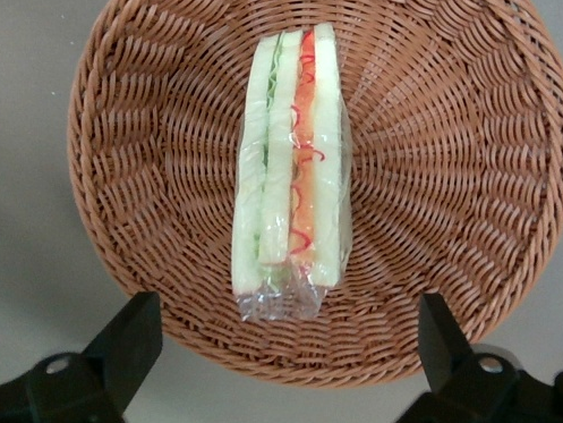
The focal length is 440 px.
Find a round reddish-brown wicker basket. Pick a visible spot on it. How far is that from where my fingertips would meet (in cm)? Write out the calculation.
Where the fingertips would meet: at (293, 300), depth ≈ 16.3 cm
Round reddish-brown wicker basket: at (457, 93), depth ≈ 27.6 cm
Forward = object depth - fingertip depth = 27.6 - 16.3 = 11.3 cm
Right of the fingertips ≈ 9.5 cm
Down from the fingertips ≈ -9.4 cm
Total distance = sqrt(forward^2 + right^2 + down^2) = sqrt(11.3^2 + 9.5^2 + (-9.4)^2) = 17.5 cm
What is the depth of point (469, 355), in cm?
11.0
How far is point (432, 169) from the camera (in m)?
0.29
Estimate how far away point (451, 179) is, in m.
0.29
